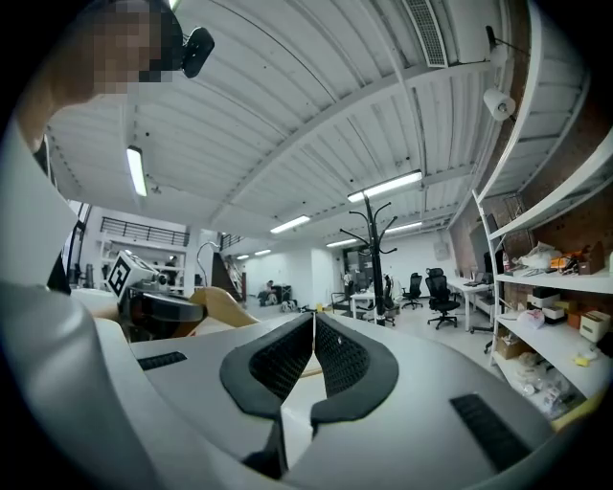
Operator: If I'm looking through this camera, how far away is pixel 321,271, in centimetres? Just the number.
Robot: 505
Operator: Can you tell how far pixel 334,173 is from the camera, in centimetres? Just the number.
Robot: 218
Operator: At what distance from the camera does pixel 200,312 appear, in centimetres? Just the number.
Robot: 16
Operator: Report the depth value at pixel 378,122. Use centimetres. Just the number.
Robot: 126
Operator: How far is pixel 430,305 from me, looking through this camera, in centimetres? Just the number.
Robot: 222
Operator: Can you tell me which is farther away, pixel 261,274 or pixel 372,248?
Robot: pixel 261,274
